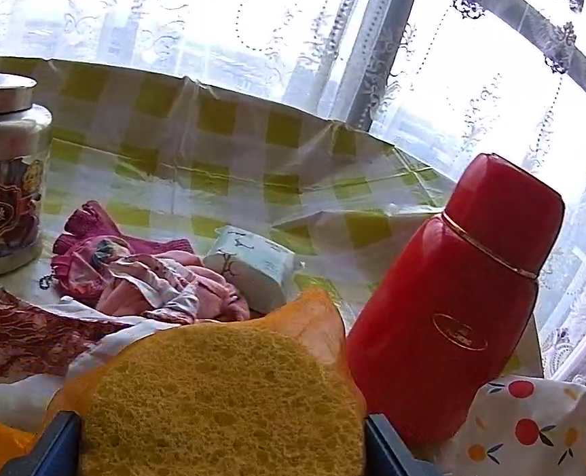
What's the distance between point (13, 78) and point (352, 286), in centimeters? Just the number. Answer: 44.4
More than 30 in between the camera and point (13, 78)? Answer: no
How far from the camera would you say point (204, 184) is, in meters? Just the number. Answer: 0.602
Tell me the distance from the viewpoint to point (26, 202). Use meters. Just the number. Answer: 0.303
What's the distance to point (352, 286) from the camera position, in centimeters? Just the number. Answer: 52.8
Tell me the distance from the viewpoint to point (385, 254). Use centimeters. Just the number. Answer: 56.1
